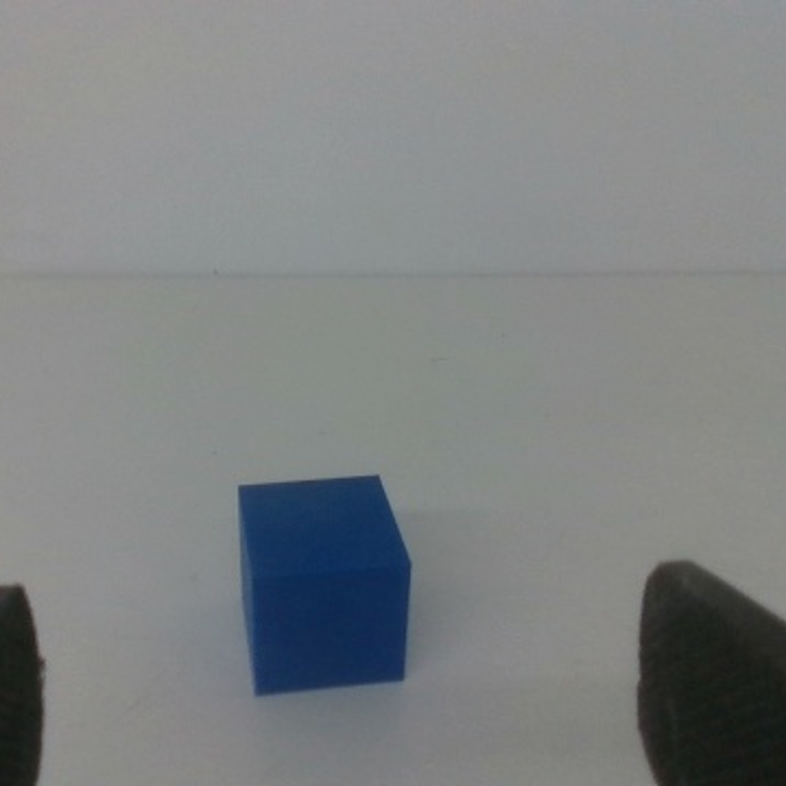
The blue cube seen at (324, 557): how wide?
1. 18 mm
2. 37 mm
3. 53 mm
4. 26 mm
3
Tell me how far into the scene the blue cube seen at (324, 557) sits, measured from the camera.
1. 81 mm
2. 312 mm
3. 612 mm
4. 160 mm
2
